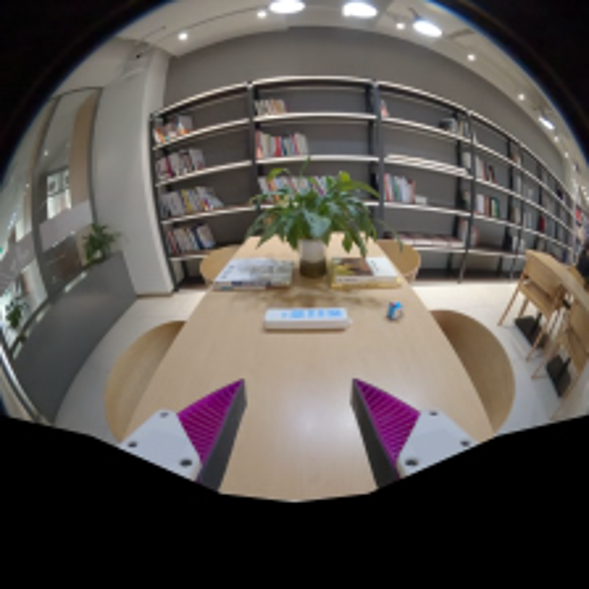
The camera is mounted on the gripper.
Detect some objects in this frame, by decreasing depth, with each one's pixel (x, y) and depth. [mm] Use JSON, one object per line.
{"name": "stacked book", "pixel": [198, 237], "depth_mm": 2203}
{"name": "stacked book", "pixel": [182, 201], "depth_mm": 1987}
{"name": "stacked book", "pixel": [395, 188], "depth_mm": 1819}
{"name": "stacked book", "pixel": [185, 161], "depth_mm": 1748}
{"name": "stacked book", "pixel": [266, 145], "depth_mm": 1687}
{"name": "stacked book", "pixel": [177, 127], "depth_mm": 1533}
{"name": "stacked book", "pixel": [264, 106], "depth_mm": 1498}
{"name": "wooden chair", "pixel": [216, 261], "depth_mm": 1104}
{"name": "wooden chair", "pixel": [406, 259], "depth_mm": 1075}
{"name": "stacked book", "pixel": [256, 272], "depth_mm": 770}
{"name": "stacked book", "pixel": [343, 272], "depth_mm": 710}
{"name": "green potted plant", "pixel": [301, 216], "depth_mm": 583}
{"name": "white power strip", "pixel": [277, 316], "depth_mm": 544}
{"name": "small blue object", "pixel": [393, 311], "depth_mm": 541}
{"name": "wooden chair", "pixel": [132, 372], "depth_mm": 517}
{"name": "wooden table", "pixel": [301, 437], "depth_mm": 316}

